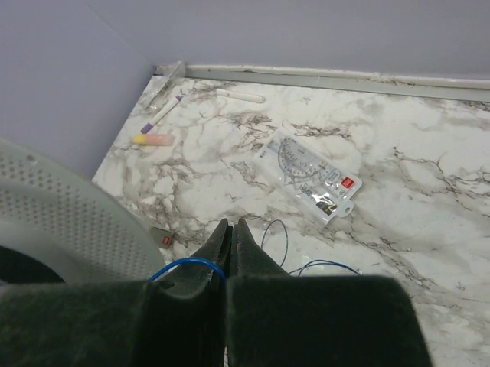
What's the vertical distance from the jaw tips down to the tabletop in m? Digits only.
0.257
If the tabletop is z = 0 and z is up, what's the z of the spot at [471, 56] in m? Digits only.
0.030
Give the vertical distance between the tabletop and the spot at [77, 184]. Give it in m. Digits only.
0.308
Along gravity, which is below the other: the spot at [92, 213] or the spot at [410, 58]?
spot at [410, 58]
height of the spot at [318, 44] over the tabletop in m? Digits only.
0.051
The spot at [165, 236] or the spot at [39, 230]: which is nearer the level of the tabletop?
spot at [165, 236]
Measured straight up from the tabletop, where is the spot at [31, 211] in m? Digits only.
0.312
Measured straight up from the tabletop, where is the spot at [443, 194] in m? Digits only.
0.000
